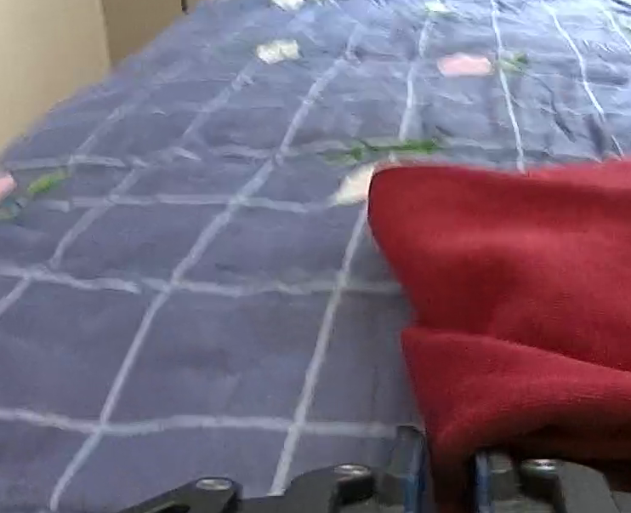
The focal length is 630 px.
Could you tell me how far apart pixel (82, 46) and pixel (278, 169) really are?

62.1 inches

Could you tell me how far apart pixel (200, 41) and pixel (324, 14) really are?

5.5 inches

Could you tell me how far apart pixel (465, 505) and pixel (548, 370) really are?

1.5 inches

